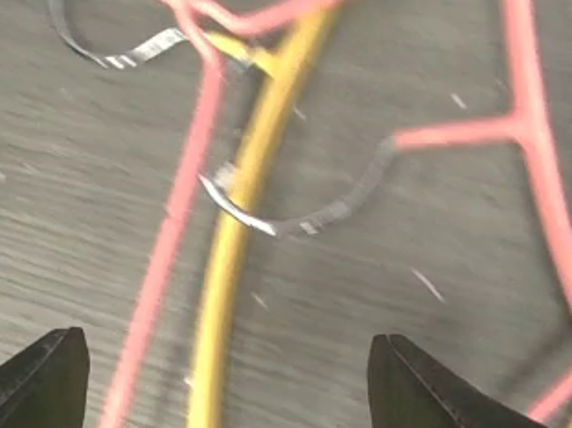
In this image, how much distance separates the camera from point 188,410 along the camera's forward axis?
0.238 m

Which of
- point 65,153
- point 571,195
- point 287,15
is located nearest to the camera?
point 571,195

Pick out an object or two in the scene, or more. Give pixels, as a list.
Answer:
- yellow wire (214,322)
- pink wire (155,304)

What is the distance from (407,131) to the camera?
8.81 inches

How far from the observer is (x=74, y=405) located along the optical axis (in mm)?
133

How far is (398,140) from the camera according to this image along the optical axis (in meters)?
0.224

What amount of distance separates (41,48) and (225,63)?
65 mm

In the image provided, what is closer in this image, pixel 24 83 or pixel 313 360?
pixel 313 360

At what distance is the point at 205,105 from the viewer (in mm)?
239

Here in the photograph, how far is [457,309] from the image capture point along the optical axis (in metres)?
0.218

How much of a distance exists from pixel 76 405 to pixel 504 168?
13.4cm

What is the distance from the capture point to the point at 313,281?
0.229m

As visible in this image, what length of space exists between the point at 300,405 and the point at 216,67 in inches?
4.04

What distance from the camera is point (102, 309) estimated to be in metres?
0.247

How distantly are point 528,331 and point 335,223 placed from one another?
2.35 inches

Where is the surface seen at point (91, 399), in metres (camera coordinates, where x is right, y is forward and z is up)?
(-0.062, 0.247, -0.059)

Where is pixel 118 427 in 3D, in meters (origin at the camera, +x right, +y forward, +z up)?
(-0.053, 0.244, -0.067)

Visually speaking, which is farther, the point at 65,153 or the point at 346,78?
the point at 65,153
